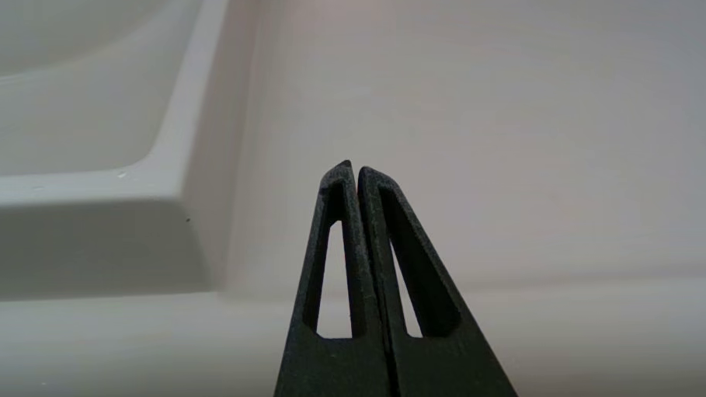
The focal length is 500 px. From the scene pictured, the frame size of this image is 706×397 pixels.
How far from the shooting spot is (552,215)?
22.9 centimetres

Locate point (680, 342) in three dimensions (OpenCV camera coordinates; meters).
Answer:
(0.116, 0.051, 0.181)

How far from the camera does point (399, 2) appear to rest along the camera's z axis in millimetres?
364

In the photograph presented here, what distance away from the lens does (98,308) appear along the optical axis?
17.6cm

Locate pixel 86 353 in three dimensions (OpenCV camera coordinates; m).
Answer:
(-0.094, 0.055, 0.168)

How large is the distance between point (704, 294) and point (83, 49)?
431mm

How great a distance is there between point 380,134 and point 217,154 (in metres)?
0.094

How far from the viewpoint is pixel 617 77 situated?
300 mm

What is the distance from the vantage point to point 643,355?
0.180 metres

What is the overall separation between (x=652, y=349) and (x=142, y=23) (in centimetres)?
39.4

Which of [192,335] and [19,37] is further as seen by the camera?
[19,37]

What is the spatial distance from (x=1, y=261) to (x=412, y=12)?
29.4 centimetres

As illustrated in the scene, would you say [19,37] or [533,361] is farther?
[19,37]

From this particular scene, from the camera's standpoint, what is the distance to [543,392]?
0.589 feet

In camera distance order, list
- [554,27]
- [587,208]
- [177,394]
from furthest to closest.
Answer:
[554,27]
[587,208]
[177,394]

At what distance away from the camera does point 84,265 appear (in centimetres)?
16.9

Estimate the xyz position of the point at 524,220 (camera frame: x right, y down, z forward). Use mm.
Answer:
(77, 10, 228)

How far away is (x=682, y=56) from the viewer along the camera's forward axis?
12.36 inches

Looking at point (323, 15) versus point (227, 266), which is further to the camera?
point (323, 15)

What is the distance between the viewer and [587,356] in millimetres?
177

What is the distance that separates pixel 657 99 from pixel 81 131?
35.2 cm

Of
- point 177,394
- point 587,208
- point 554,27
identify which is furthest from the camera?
point 554,27

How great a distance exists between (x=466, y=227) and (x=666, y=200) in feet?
0.312
